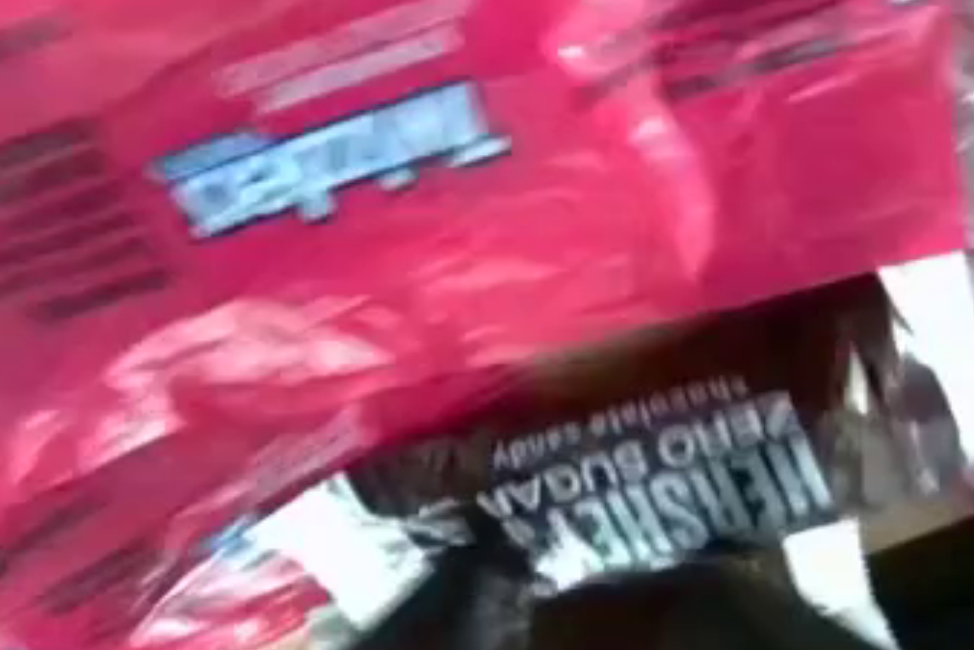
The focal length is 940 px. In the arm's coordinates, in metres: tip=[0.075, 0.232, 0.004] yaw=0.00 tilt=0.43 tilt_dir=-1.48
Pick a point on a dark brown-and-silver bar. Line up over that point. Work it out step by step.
Dark brown-and-silver bar: at (640, 492)
Where the gripper would land: (599, 581)
Offset right in the image ≈ 0.003 m
Offset up in the image ≈ 0.017 m
Image right, in the arm's axes = (cos(yaw), sin(yaw)) = (cos(0.00), sin(0.00)) = (1.000, 0.000)
Image up, in the arm's axes = (-sin(yaw), cos(yaw)) = (0.000, 1.000)
Move = offset right · image right + offset up · image up = 0.003 · (1.000, 0.000) + 0.017 · (0.000, 1.000) = (0.003, 0.017) m
New position = tip + move = (0.075, 0.232) + (0.003, 0.017) = (0.078, 0.249) m
Length of the move = √(0.003² + 0.017²) = 0.017 m
Lined up to begin with (within 0.02 m)? 0.017 < 0.02, so yes
